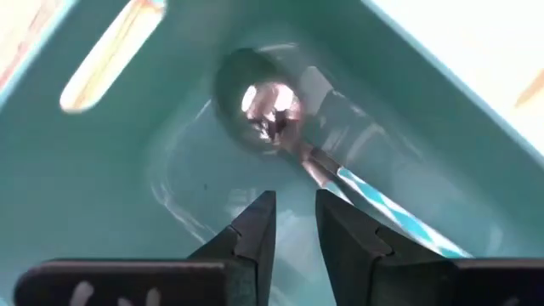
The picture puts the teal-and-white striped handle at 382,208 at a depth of 13.9 cm.
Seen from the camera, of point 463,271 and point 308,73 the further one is point 308,73.
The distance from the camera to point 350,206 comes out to 8.8 cm.
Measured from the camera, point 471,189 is 14.5 cm away.
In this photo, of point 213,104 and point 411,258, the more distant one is point 213,104.
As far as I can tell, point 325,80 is 14.3 cm from the camera.
